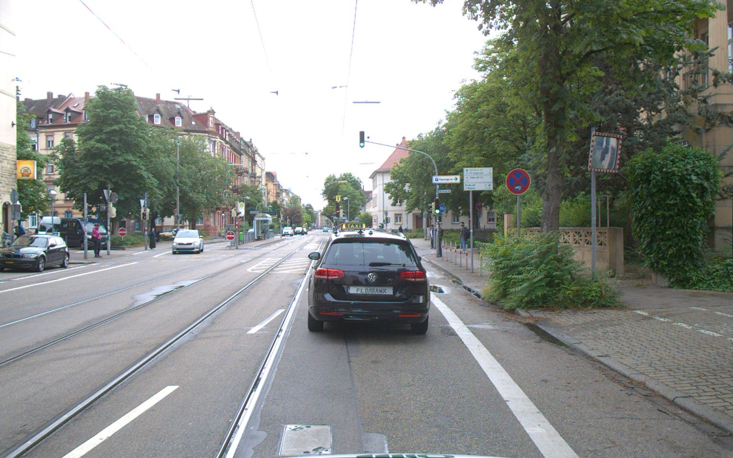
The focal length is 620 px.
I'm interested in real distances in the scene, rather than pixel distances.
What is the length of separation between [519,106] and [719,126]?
34.8 ft

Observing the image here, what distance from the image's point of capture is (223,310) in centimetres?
1152

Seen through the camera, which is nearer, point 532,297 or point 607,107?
point 532,297

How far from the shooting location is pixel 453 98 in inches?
1730

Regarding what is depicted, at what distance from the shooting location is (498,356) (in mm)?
7729

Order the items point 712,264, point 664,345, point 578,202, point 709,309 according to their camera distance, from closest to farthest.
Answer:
point 664,345, point 709,309, point 712,264, point 578,202

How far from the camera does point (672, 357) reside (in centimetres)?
750

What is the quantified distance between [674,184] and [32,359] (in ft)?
43.1

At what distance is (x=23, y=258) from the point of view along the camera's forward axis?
2428cm

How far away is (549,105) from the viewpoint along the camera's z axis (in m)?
12.8

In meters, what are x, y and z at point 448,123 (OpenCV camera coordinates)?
(6.21, -7.93, 50.46)

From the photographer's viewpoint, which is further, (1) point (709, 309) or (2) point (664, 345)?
(1) point (709, 309)

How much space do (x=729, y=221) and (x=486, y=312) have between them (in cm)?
1191

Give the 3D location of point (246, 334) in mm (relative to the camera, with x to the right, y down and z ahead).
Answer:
(-1809, 1490, 8865)

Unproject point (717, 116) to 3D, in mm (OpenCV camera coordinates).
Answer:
(10197, -3075, 18207)

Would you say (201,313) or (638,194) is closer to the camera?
(201,313)

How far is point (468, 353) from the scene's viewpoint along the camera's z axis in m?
7.80

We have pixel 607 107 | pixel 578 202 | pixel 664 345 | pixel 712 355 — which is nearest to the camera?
pixel 712 355

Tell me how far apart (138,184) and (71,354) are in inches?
1969

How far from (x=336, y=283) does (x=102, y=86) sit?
168ft

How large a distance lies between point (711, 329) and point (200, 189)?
222 ft

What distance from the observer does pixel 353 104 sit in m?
36.7

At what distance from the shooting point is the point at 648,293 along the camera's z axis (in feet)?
44.7
